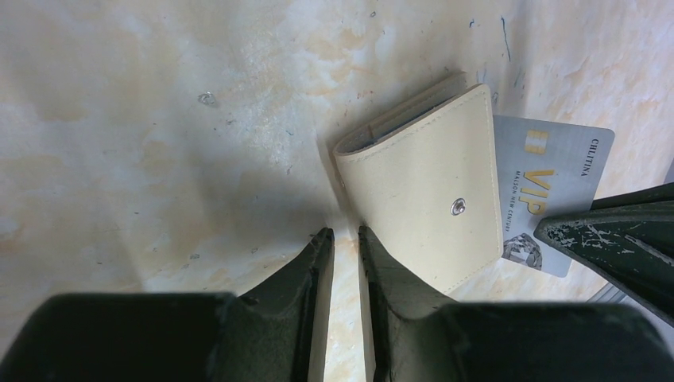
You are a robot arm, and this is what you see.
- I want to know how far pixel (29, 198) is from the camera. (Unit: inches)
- It's about 3.6 in away.
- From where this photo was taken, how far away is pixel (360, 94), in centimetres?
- I'd estimate 13.7 cm.
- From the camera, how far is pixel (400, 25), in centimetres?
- That's 13.5 cm.
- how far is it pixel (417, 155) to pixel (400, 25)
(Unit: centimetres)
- Somewhere around 5.2 cm.
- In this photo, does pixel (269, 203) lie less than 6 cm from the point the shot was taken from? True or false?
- False.
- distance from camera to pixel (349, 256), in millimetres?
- About 167 mm.
